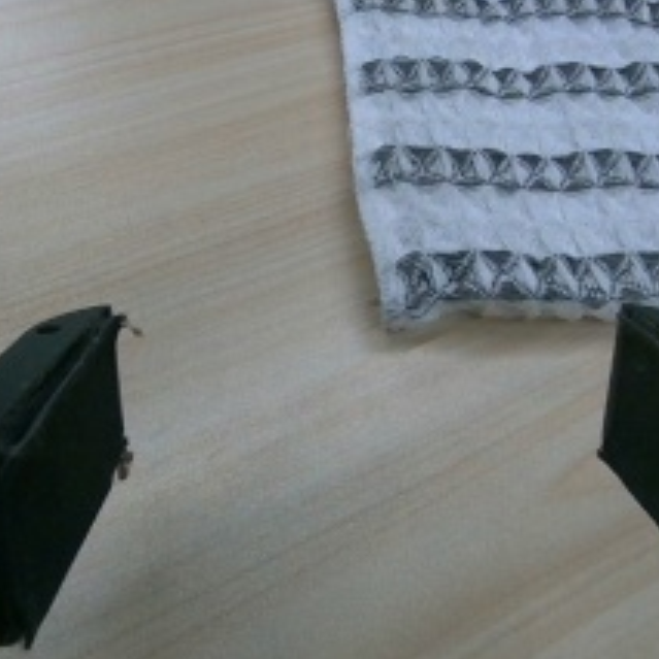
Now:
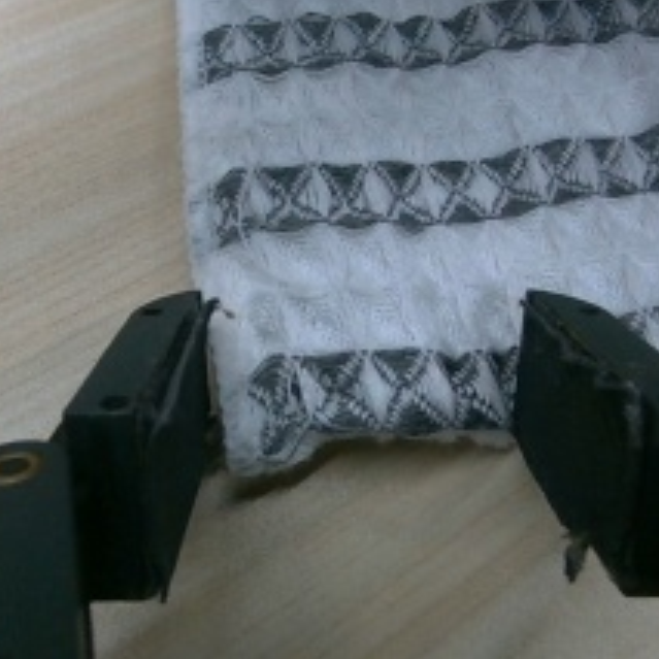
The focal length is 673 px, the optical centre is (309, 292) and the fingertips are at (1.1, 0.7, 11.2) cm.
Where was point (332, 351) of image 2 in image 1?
[454, 249]
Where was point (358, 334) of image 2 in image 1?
[471, 243]
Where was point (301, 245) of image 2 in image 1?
[432, 194]
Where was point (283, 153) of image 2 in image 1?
[419, 139]
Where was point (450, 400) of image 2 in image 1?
[534, 283]
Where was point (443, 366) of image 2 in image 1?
[530, 263]
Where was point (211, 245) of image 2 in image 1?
[370, 185]
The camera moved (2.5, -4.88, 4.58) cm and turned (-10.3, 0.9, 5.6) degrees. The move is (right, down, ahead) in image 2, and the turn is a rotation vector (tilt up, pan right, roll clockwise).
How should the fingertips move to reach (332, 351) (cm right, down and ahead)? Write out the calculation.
In image 1: (454, 249)
Lens distortion: small
Corrected for the turn = (454, 249) rotated by (10.3, -0.9, -5.6) degrees = (436, 111)
Disparity in y = 111 - 351 = -240 px
Pixels from centre = 111 - 292 = -181 px
Depth = (focal length * move down - pixels from centre * move ahead) / disparity = (673 * (-4.88) - (-181) * 4.58) / (-240) = (-3284.24 - (-828.98)) / (-240) = -2455.26 / (-240) = 10.2 cm
Right of the camera = (x - centre x) * depth / focal length = (332 - 309) * 10.2 / 673 = 0.3 cm
Down from the camera = (y - centre y) * depth / focal length = (351 - 292) * 10.2 / 673 = 0.9 cm
Offset = (right, down, depth) - fingertips = (0.3, 0.9, 10.2) - (1.1, 0.7, 11.2) = (-0.8, 0.2, -1.0) cm
Between the fingers? yes
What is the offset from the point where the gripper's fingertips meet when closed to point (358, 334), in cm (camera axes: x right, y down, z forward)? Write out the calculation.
In image 1: (471, 243)
Lens distortion: small
Corrected for the turn = (471, 243) rotated by (10.3, -0.9, -5.6) degrees = (453, 103)
Disparity in y = 103 - 334 = -231 px
Pixels from centre = 103 - 292 = -189 px
Depth = (focal length * move down - pixels from centre * move ahead) / disparity = (673 * (-4.88) - (-189) * 4.58) / (-231) = (-3284.24 - (-865.62)) / (-231) = -2418.62 / (-231) = 10.5 cm
Right of the camera = (x - centre x) * depth / focal length = (358 - 309) * 10.5 / 673 = 0.8 cm
Down from the camera = (y - centre y) * depth / focal length = (334 - 292) * 10.5 / 673 = 0.7 cm
Offset = (right, down, depth) - fingertips = (0.8, 0.7, 10.5) - (1.1, 0.7, 11.2) = (-0.3, 0.0, -0.7) cm
Between the fingers? yes
